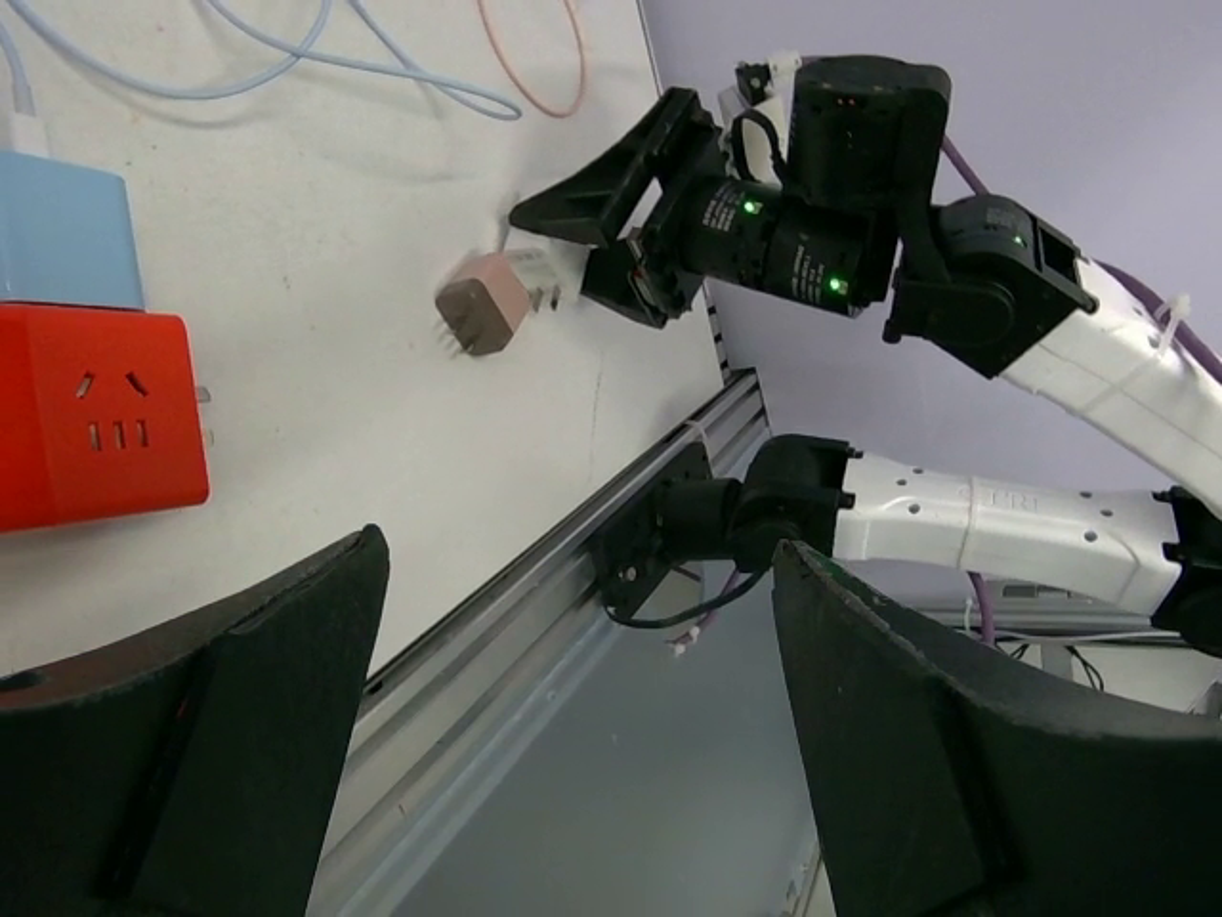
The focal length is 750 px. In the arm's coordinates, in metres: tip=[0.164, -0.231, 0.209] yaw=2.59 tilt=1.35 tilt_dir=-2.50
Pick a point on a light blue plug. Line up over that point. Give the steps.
Light blue plug: at (65, 218)
Going straight down, the gripper lands at: (84, 587)
Error right in the picture ~ -0.046 m
Error up in the picture ~ 0.098 m
Picture right, in the arm's axes = (cos(yaw), sin(yaw)) = (cos(2.59), sin(2.59)) = (-0.852, 0.524)
Picture up, in the arm's axes = (-sin(yaw), cos(yaw)) = (-0.524, -0.852)
Move = error right * picture right + error up * picture up = -0.046 * (-0.852, 0.524) + 0.098 * (-0.524, -0.852) = (-0.012, -0.108) m
Target = tip + move = (0.164, -0.231) + (-0.012, -0.108) = (0.152, -0.339) m
Length of the move = sqrt((-0.012)**2 + (-0.108)**2) = 0.109 m
Lined up before the move (within 0.02 m)? 0.109 >= 0.02, so no
